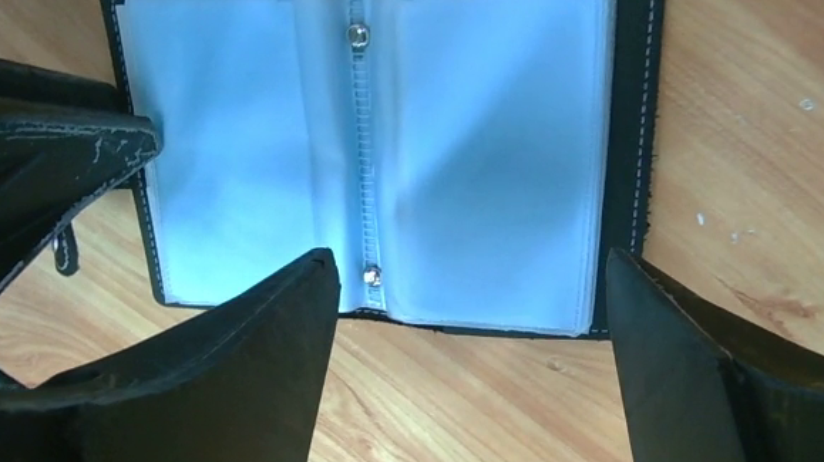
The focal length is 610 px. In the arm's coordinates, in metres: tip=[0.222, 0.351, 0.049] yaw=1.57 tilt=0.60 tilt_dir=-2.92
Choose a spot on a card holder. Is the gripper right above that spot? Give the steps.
Card holder: pixel (386, 111)
Where the gripper would land: (465, 227)
Gap right in the image ≈ -0.022 m
Gap up in the image ≈ 0.033 m
Image right, in the arm's axes = (cos(yaw), sin(yaw)) = (cos(1.57), sin(1.57)) = (0.001, 1.000)
Image up, in the arm's axes = (-sin(yaw), cos(yaw)) = (-1.000, 0.001)
Move = gap right × image right + gap up × image up = -0.022 × (0.001, 1.000) + 0.033 × (-1.000, 0.001) = (-0.033, -0.022) m
Goal = tip + move = (0.222, 0.351) + (-0.033, -0.022) = (0.189, 0.329) m
Distance to move = √((-0.033)² + (-0.022)²) = 0.040 m
Lined up (within 0.02 m)? 0.040 ≥ 0.02, so no
